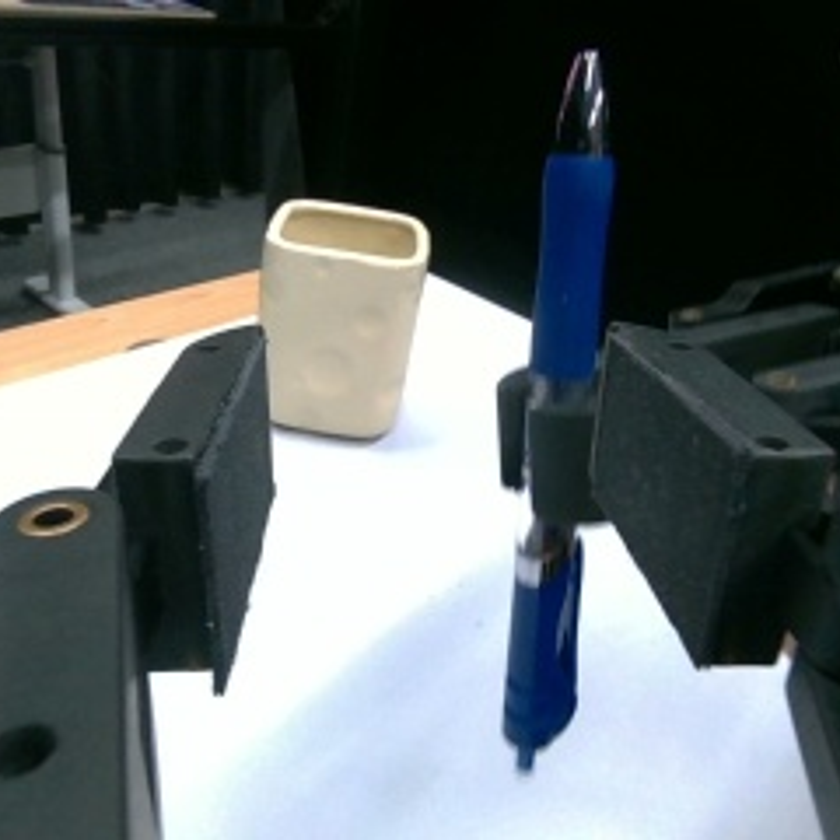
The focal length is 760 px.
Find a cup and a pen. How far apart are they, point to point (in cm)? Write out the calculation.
Cup: pixel (341, 274), depth ≈ 36.4 cm
Pen: pixel (579, 162), depth ≈ 13.4 cm
Difference across the image ≈ 5.9 cm
Depth difference = 36.4 − 13.4 = 23.0 cm
Total distance = √(difference across the image² + depth difference²) = √(5.9² + 23.0²) = 23.7 cm
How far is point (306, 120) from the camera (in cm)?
143.9
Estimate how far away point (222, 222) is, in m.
2.477
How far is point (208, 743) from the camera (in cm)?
25.8
